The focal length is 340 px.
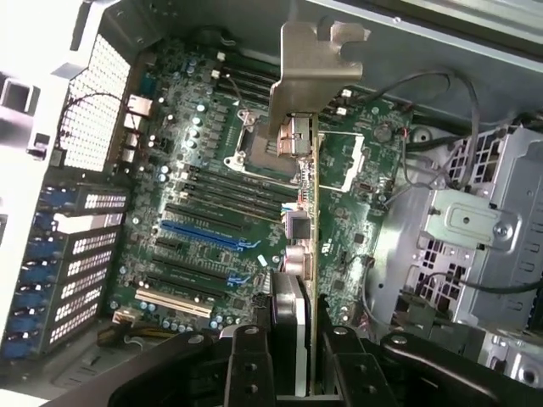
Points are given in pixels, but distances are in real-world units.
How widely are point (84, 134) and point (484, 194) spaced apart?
1.230 feet

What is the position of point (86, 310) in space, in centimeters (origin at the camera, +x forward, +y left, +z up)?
(34.5, 19.2, -10.8)

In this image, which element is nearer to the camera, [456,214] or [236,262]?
[456,214]

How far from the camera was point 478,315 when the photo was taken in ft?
1.020

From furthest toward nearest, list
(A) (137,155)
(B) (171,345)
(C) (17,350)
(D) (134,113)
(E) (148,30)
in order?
(A) (137,155)
(D) (134,113)
(E) (148,30)
(C) (17,350)
(B) (171,345)

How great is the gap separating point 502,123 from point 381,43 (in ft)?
0.638

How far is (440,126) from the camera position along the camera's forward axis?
40.3 centimetres

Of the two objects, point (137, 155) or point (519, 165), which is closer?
point (519, 165)

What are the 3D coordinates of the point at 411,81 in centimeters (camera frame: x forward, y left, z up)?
(32.7, -13.9, 12.4)

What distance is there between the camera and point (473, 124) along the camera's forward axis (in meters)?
0.304

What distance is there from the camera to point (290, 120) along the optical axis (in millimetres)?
131

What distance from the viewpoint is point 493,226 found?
312mm

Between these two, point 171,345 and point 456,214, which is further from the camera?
point 456,214

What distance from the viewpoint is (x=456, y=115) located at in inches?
14.92

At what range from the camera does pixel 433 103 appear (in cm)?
36.4

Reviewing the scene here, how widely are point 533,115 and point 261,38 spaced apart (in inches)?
10.98

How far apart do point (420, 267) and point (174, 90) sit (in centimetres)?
35.4

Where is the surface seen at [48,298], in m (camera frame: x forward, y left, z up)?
(0.271, 0.182, -0.074)

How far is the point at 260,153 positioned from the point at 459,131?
0.797 feet

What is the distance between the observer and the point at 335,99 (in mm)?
376

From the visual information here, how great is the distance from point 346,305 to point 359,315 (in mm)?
19

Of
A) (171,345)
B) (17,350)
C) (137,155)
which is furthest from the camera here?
(137,155)

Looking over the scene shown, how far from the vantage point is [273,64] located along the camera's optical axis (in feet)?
1.244
